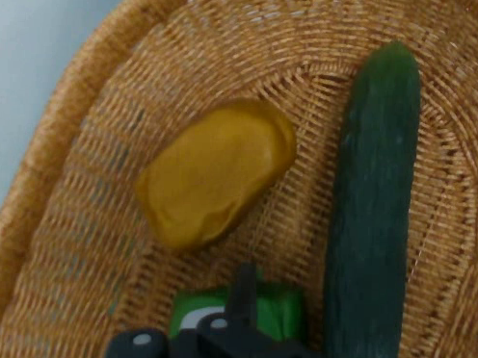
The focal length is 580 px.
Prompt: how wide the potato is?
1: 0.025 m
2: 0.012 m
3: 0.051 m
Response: 3: 0.051 m

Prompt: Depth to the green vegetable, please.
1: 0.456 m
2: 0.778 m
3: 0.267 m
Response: 3: 0.267 m

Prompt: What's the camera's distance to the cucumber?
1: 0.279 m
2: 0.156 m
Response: 1: 0.279 m

